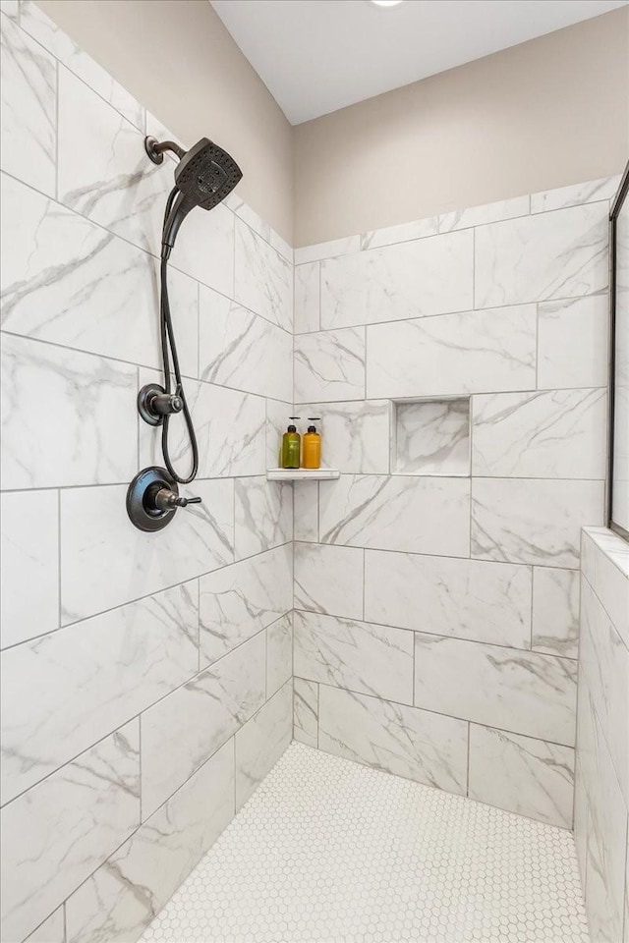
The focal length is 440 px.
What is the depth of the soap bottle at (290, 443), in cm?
159.3
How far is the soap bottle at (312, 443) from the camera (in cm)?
161.7
